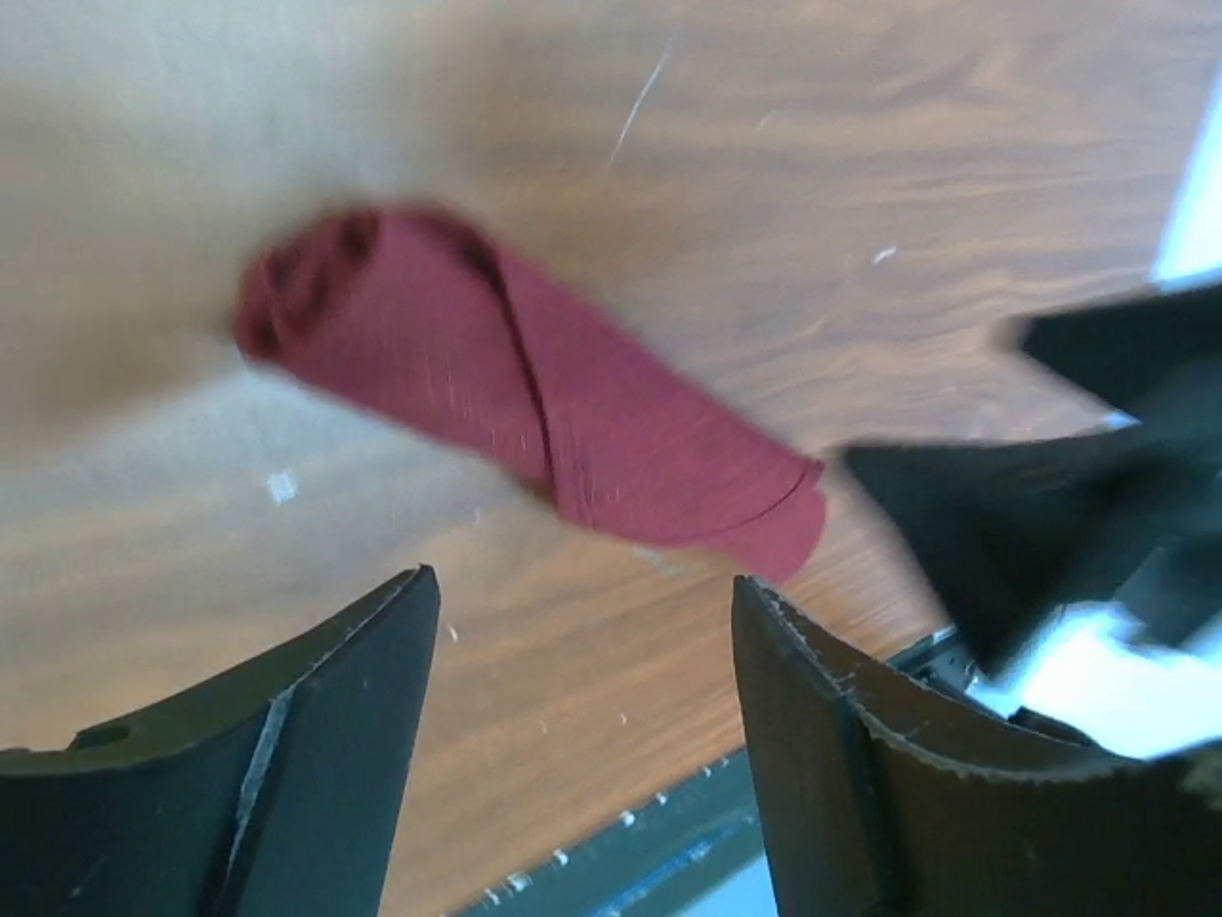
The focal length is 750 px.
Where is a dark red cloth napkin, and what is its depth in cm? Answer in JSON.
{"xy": [405, 314], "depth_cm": 18.6}
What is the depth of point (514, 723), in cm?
31.2
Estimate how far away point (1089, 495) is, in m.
0.151
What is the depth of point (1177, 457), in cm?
13.3
